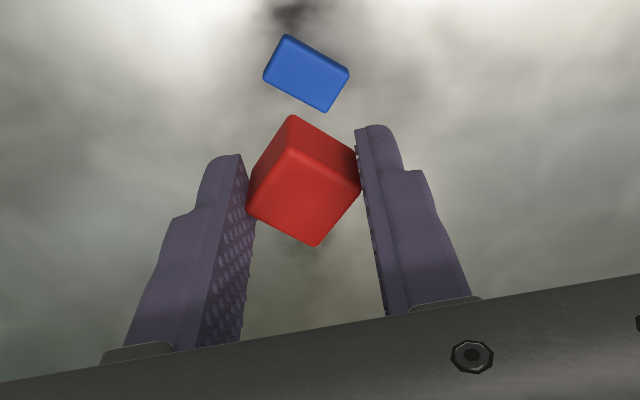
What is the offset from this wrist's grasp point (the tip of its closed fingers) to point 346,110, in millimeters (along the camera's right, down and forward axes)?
(18, -34, 92)

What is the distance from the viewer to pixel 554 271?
30.2 centimetres

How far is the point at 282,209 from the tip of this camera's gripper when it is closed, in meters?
0.021

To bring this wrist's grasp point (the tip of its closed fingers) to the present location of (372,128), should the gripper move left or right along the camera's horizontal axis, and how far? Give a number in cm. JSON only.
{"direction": "right", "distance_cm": 1.9}

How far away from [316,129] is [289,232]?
1.22 inches

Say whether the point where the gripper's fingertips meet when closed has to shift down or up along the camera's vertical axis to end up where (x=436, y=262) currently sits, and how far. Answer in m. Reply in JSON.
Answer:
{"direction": "down", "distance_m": 0.020}

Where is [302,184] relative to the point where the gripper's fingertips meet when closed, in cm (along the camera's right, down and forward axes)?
(0.0, 0.5, -2.0)

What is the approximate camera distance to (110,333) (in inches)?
12.61

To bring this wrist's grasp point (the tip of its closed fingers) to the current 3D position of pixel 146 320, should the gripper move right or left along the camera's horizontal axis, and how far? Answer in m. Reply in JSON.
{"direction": "left", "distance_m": 0.027}

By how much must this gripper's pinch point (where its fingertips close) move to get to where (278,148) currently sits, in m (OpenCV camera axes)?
(-0.006, -0.005, -0.017)

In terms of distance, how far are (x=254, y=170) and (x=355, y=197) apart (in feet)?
0.110

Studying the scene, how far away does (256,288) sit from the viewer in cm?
30.3

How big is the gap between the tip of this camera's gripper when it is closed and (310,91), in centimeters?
8.5

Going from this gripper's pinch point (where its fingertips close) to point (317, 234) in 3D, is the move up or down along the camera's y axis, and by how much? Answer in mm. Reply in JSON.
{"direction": "down", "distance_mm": 19}

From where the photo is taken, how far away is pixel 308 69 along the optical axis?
223mm

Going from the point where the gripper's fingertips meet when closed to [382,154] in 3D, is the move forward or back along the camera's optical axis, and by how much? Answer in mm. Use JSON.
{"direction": "back", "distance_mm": 24}

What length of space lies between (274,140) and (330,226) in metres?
0.030

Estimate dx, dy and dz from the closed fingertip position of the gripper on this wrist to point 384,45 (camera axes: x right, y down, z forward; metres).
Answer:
(0.034, -0.060, 0.075)

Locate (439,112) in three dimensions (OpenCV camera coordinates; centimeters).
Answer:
(5.8, -4.2, 24.6)

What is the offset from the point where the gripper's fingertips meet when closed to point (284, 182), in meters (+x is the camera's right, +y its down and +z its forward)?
(-0.004, 0.005, -0.021)
